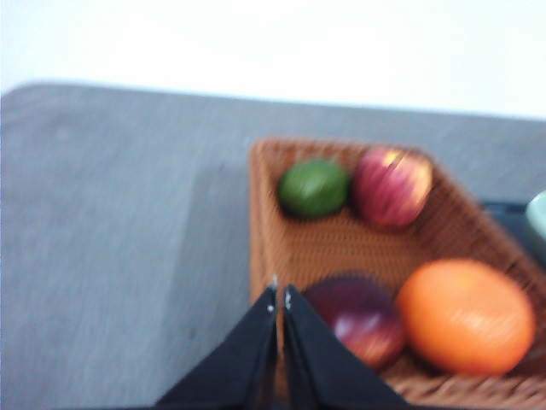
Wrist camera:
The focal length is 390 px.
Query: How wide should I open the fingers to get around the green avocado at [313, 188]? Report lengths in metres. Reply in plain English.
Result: Around 0.070 m, I'd say.
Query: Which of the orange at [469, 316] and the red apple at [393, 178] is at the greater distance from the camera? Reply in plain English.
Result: The red apple is the farther one.
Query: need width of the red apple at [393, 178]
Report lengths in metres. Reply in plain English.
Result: 0.068 m, roughly.
